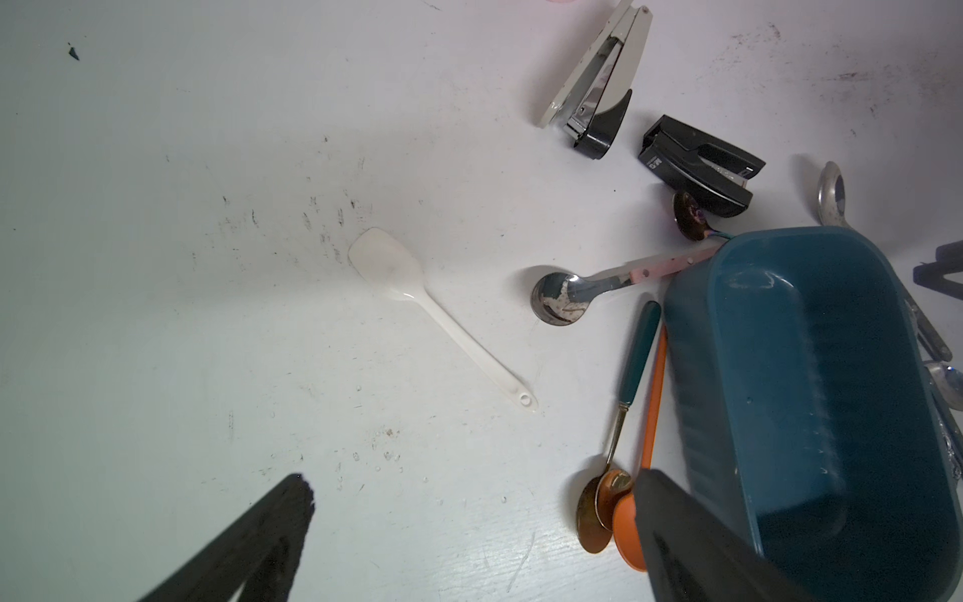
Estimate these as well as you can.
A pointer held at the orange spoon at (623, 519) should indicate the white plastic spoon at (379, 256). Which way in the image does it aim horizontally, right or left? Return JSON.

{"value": "left"}

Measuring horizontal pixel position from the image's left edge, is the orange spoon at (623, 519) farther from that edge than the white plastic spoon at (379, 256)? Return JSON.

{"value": "yes"}

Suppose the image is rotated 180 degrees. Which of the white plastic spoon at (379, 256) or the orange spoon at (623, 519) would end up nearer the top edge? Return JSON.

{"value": "the orange spoon"}

